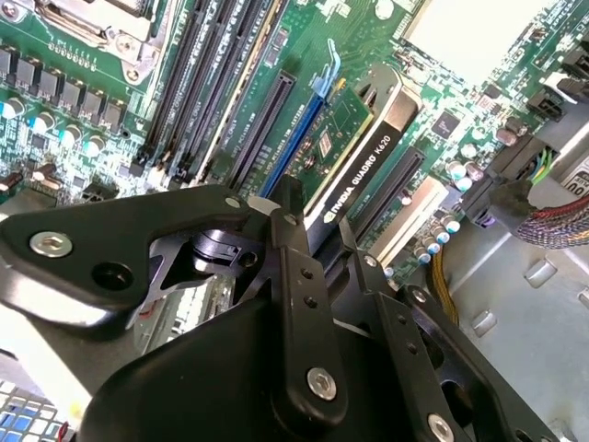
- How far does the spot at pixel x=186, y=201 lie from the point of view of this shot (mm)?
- 100 millimetres
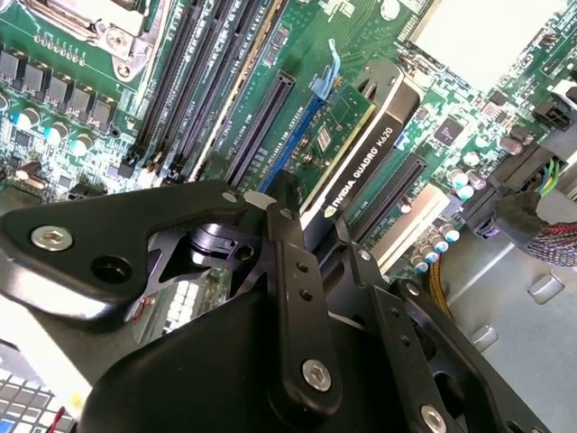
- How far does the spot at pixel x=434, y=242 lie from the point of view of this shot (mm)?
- 214 millimetres
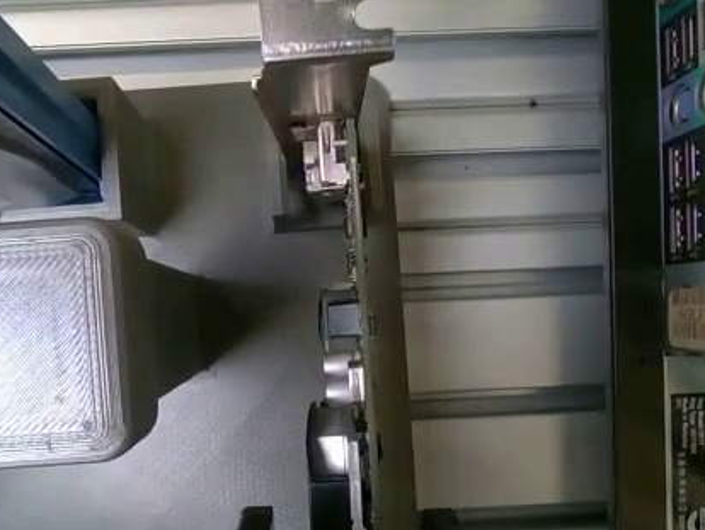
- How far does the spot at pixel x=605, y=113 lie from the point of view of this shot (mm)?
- 214 millimetres
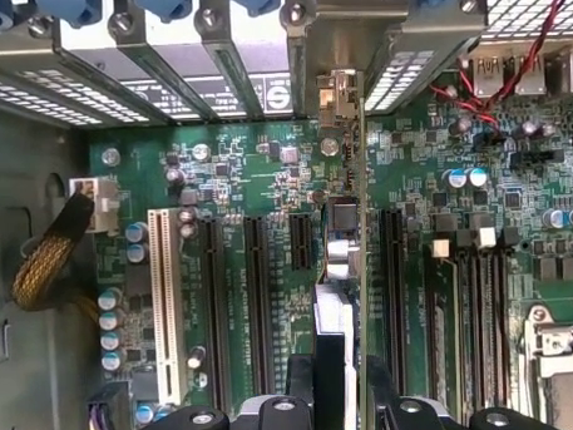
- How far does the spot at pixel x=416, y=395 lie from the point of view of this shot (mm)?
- 224 millimetres
